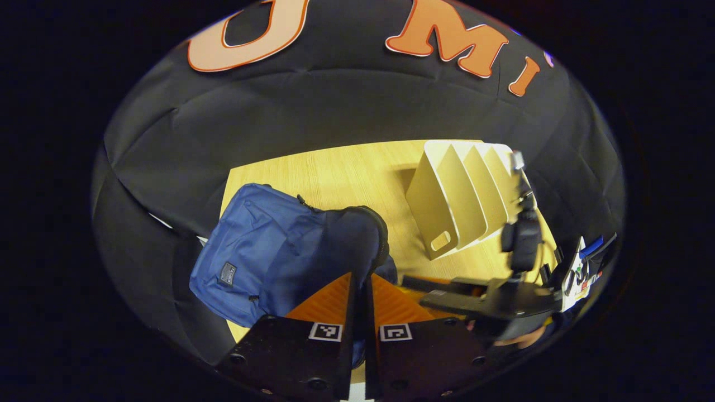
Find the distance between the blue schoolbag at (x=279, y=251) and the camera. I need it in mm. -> 307mm
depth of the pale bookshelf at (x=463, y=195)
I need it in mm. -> 361mm
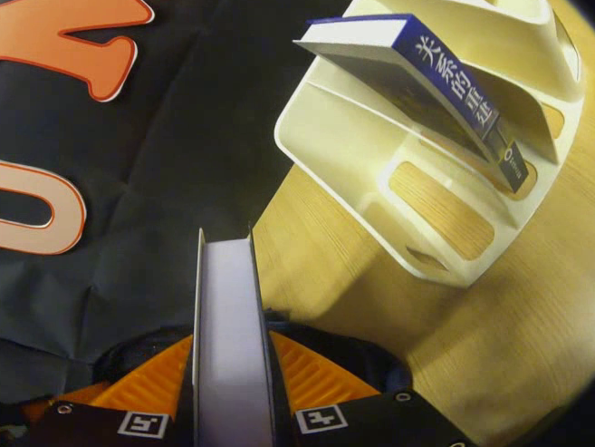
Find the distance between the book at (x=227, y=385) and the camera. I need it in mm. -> 99mm
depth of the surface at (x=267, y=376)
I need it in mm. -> 103mm
